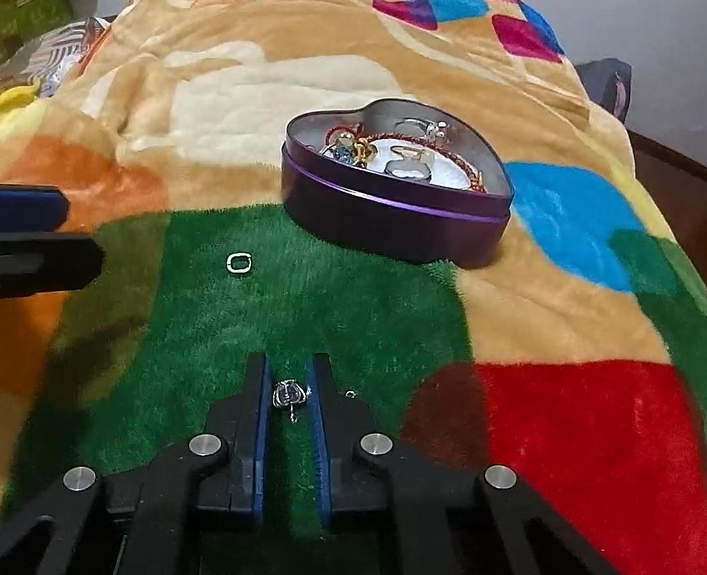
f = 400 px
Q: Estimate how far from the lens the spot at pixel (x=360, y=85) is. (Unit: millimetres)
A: 265
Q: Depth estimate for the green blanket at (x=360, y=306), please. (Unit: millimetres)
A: 146
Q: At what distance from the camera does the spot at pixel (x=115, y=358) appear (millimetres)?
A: 118
